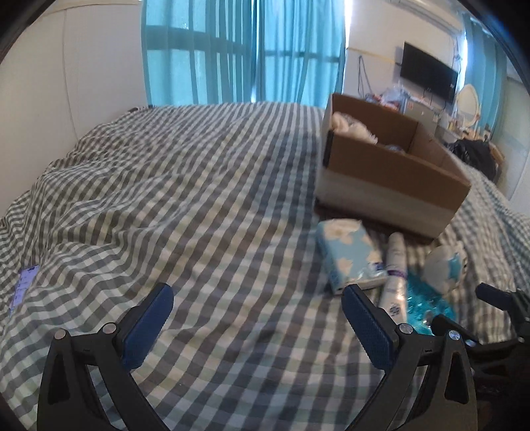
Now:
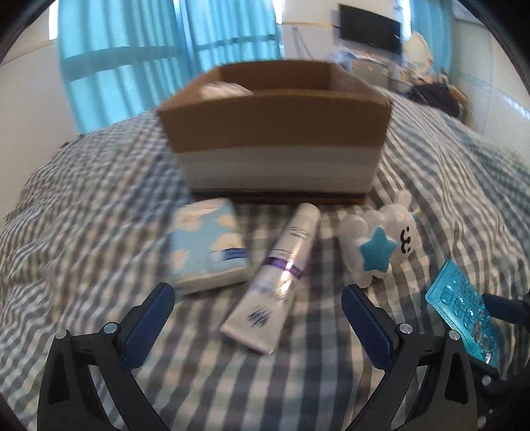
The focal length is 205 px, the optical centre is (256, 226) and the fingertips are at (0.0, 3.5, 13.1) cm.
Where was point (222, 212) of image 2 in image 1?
[363, 233]
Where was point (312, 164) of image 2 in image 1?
[414, 212]
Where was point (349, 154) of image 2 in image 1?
[437, 212]
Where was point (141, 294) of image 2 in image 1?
[278, 284]
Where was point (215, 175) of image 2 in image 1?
[351, 199]
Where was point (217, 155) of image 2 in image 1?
[361, 185]
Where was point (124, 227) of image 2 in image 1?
[250, 217]
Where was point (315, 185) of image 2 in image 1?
[408, 225]
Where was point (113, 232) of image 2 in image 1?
[238, 219]
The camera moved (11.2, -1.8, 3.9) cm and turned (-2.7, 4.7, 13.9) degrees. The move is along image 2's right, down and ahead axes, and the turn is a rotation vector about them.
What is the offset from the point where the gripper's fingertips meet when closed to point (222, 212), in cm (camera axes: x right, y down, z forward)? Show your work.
Same point in image 1: (363, 233)
Lens distortion: too large to triangulate
Depth by eye ≈ 15.6 cm
Right of the camera = (x - centre x) * depth / focal length = (222 - 256) * 15.6 / 205 = -2.6 cm
Down from the camera = (y - centre y) * depth / focal length = (212 - 226) * 15.6 / 205 = -1.1 cm
Offset = (right, down, depth) - fingertips = (-2.6, -1.1, 15.6) - (0.0, 3.5, 13.1) = (-2.6, -4.6, 2.5) cm
Between the fingers? no
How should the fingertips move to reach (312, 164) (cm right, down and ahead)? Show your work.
Same point in image 1: (414, 212)
Lens distortion: too large to triangulate
Depth by eye ≈ 15.4 cm
Right of the camera ≈ 4.5 cm
Down from the camera ≈ -4.9 cm
Offset = (right, down, depth) - fingertips = (4.5, -4.9, 15.4) - (0.0, 3.5, 13.1) = (4.5, -8.4, 2.3) cm
Between the fingers? no
